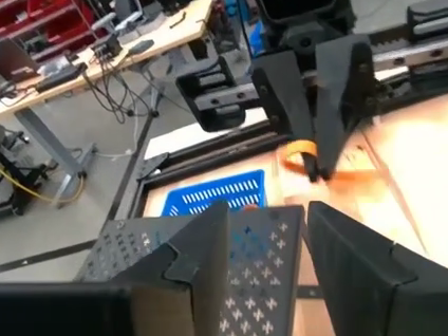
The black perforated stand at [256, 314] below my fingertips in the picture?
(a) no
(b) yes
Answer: b
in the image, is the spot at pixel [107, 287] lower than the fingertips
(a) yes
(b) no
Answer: a
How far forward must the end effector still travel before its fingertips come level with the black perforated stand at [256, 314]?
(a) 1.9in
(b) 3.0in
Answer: b
